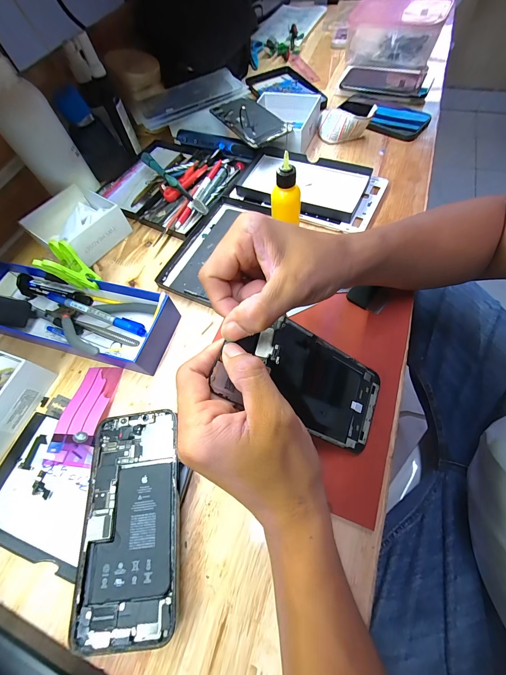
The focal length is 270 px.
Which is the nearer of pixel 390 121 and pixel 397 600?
pixel 397 600

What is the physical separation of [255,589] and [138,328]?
10.59 inches

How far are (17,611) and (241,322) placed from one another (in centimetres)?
29.6

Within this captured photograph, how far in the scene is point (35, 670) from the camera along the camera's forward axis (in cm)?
18.3

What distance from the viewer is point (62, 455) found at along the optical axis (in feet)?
0.86

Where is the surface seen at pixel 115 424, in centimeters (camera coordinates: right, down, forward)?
(-13.1, 8.4, 25.6)

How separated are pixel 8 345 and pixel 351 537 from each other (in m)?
0.42

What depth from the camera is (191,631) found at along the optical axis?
0.20m

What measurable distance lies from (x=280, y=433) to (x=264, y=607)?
16.5 centimetres

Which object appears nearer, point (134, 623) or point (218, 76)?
point (134, 623)

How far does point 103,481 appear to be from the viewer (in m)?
0.23

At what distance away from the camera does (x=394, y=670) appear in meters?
0.25

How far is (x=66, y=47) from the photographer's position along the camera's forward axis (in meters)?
0.37

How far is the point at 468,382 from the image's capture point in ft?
1.37

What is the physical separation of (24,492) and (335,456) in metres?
0.29

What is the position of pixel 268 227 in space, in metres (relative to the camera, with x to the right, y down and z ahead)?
(0.010, -0.072, 0.176)

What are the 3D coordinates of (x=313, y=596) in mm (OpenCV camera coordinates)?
(32, 137, 141)

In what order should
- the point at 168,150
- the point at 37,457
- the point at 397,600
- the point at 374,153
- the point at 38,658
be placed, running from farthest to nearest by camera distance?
the point at 168,150 > the point at 374,153 > the point at 397,600 > the point at 37,457 > the point at 38,658

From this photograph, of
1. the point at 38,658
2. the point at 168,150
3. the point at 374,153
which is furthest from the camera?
the point at 168,150

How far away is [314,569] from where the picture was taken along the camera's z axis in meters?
0.14

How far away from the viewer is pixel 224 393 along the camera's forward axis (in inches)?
7.17

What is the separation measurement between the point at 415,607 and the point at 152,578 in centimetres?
28.8

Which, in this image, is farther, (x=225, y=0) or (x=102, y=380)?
(x=225, y=0)
